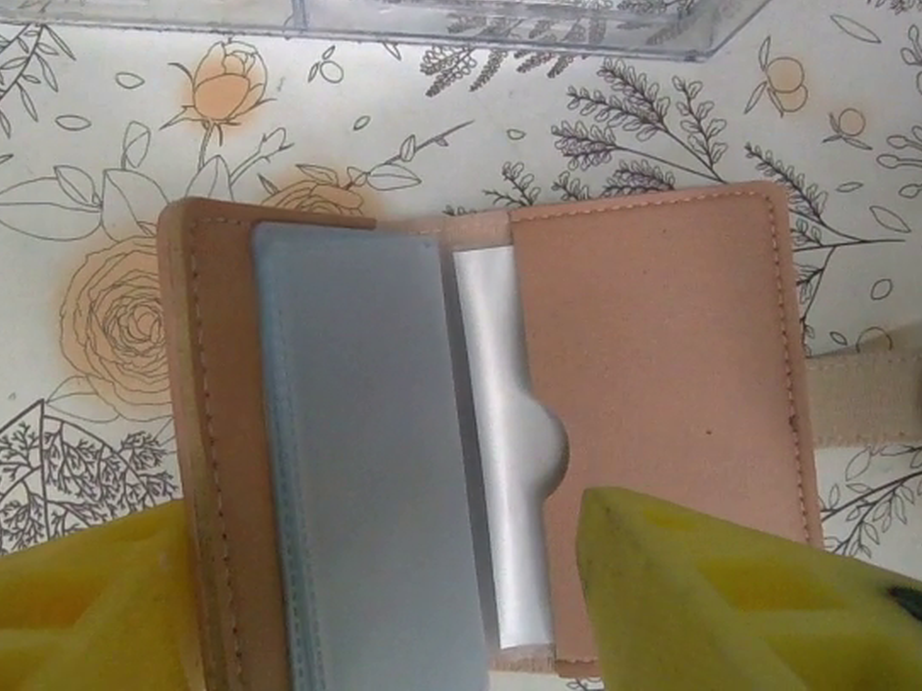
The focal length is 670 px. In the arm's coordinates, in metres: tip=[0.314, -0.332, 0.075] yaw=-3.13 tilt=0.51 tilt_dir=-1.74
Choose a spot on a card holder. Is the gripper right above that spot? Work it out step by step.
Card holder: pixel (657, 385)
Spot straight below the gripper: (396, 505)
Offset right in the picture: about 0.061 m
Offset up in the picture: about 0.014 m
Picture right, in the arm's axes = (cos(yaw), sin(yaw)) = (cos(-3.13), sin(-3.13)) = (-1.000, -0.012)
Picture up, in the arm's axes = (-sin(yaw), cos(yaw)) = (0.012, -1.000)
Move = offset right * picture right + offset up * picture up = 0.061 * (-1.000, -0.012) + 0.014 * (0.012, -1.000) = (-0.061, -0.015) m
New position = tip + move = (0.314, -0.332) + (-0.061, -0.015) = (0.253, -0.347) m
Distance to move = sqrt((-0.061)^2 + (-0.015)^2) = 0.063 m
Lined up (within 0.02 m)? 0.063 >= 0.02, so no
